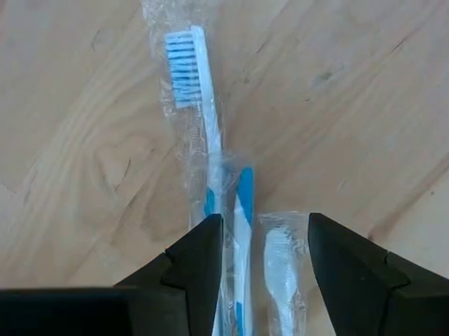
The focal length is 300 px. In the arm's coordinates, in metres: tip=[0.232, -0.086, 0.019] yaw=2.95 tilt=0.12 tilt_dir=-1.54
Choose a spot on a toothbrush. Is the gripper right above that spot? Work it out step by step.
Toothbrush: at (280, 252)
Spot straight below the gripper: (259, 197)
Offset right in the picture ≈ 0.010 m
Offset up in the picture ≈ -0.027 m
Picture right, in the arm's axes = (cos(yaw), sin(yaw)) = (cos(2.95), sin(2.95)) = (-0.982, 0.190)
Picture up, in the arm's axes = (-sin(yaw), cos(yaw)) = (-0.190, -0.982)
Move = offset right × picture right + offset up × picture up = 0.010 × (-0.982, 0.190) + (-0.027) × (-0.190, -0.982) = (-0.005, 0.028) m
New position = tip + move = (0.232, -0.086) + (-0.005, 0.028) = (0.227, -0.058) m
Distance to move = √((-0.005)² + 0.028²) = 0.028 m
Lined up (within 0.02 m)? 0.028 ≥ 0.02, so no
